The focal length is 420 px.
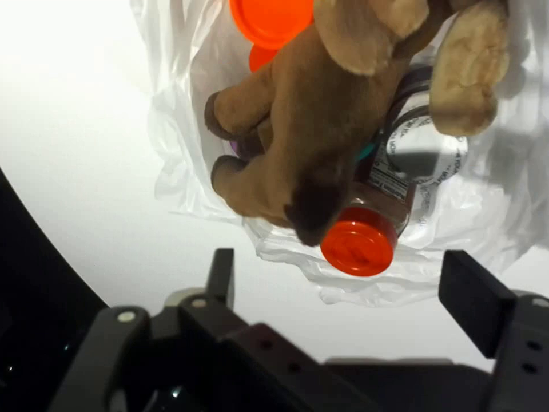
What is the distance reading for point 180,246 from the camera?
0.512m

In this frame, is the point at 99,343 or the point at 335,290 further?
the point at 335,290

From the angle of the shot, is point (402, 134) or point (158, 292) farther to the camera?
point (158, 292)

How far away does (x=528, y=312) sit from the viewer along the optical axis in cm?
11.4

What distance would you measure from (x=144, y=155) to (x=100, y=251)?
229 millimetres

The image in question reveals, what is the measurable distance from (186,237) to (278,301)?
135 millimetres

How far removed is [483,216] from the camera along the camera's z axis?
292 millimetres

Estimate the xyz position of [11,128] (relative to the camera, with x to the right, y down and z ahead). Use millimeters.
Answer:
(-315, -93, 492)

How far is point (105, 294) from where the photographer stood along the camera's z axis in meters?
0.678

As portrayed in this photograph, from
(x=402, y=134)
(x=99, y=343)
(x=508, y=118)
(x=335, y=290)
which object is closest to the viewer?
(x=99, y=343)

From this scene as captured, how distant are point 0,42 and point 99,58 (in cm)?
12.3

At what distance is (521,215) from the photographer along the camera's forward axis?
0.876 feet

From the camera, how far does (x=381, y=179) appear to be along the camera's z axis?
26.9 cm

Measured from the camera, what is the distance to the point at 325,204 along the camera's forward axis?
185mm

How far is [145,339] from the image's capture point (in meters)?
0.104

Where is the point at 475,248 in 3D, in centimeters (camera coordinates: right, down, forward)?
(14.2, 3.0, 30.2)

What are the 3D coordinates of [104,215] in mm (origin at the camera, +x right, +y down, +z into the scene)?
(-218, 12, 533)

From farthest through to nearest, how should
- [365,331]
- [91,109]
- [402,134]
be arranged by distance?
1. [365,331]
2. [91,109]
3. [402,134]

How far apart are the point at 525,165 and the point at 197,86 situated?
0.704 feet

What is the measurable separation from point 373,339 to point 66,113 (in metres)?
0.419

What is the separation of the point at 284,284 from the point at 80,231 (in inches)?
12.12

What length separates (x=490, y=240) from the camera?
0.292 meters

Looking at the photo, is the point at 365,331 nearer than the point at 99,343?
No
